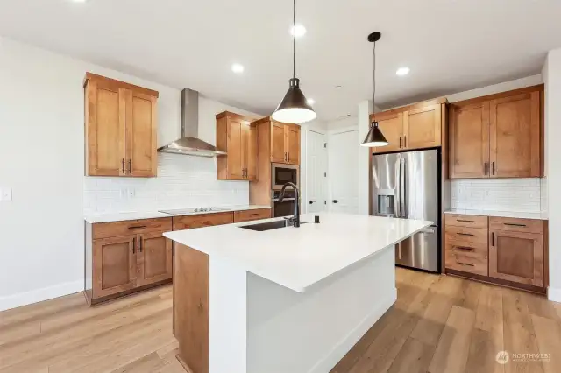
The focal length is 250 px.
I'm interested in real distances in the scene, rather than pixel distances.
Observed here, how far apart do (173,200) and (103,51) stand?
6.19 ft

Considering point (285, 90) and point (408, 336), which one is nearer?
point (408, 336)

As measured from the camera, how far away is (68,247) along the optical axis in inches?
108

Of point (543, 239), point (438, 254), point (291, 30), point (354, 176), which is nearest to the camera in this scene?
point (291, 30)

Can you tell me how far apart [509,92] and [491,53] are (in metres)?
0.73

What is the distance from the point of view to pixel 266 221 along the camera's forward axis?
2178mm

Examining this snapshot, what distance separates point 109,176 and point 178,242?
1.88 metres

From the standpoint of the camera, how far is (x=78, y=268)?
110 inches

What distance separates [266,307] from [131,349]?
1.28 metres

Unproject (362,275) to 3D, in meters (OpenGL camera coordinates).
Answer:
(0.67, -0.73, -2.06)

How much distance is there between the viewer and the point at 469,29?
2.25 metres

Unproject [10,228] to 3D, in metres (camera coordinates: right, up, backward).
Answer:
(-2.60, -0.41, -2.42)

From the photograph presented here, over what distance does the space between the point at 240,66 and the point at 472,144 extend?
3142 millimetres

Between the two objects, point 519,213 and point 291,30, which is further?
point 519,213

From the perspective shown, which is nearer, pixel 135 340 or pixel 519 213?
pixel 135 340

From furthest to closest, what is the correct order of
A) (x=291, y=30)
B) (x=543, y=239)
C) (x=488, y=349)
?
(x=543, y=239), (x=291, y=30), (x=488, y=349)

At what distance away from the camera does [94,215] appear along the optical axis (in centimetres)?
280

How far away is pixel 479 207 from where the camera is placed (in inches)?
140

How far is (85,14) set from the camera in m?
2.05

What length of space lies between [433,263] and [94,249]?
4.00 meters

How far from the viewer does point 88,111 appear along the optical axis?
2.64 metres

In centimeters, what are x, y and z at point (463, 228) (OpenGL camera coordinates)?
(234, -54, -323)

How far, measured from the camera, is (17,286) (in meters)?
2.45
